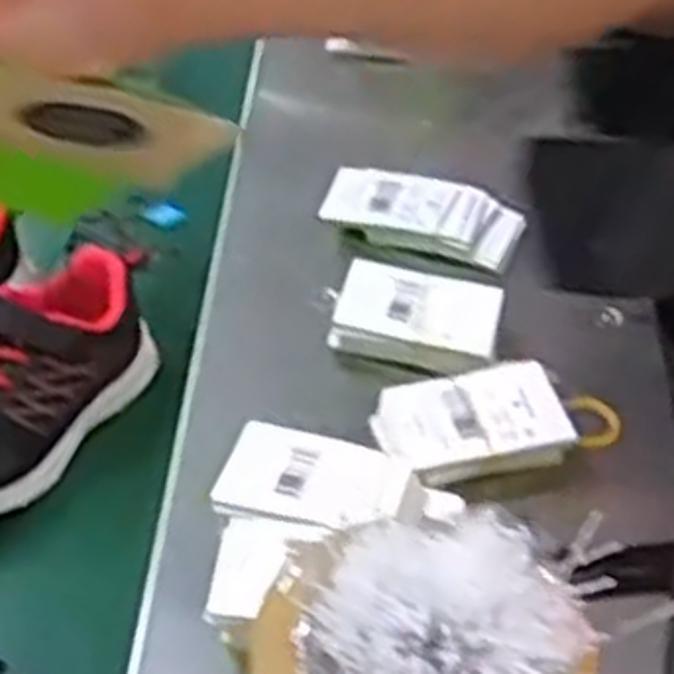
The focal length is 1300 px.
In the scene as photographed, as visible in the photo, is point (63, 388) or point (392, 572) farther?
point (63, 388)

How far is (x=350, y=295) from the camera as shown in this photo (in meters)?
0.669

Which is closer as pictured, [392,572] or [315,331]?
[392,572]

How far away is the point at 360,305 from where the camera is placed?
66.9 centimetres

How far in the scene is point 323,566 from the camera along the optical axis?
1.295 ft

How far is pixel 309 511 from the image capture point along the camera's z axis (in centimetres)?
55.8

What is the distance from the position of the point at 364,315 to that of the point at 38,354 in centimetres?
16.5

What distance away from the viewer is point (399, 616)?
0.382 metres

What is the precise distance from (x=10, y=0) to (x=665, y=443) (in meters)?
0.466

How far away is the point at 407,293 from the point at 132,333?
0.142 meters

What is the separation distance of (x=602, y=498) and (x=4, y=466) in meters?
0.278

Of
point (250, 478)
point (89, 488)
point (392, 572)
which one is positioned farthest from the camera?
point (89, 488)

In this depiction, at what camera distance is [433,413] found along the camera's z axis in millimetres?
607

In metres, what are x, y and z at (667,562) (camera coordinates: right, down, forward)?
(0.143, 0.098, 0.569)

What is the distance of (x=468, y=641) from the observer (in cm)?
37.9

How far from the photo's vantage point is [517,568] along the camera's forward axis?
396 millimetres

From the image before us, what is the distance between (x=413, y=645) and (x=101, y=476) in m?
0.307

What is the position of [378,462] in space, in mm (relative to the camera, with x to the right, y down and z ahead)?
(19, 57, 588)

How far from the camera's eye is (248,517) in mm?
558

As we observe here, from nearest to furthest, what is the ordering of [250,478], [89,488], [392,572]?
[392,572]
[250,478]
[89,488]

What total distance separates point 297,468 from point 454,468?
0.240 ft

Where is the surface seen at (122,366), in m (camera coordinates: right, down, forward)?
(-0.109, 0.015, 0.661)
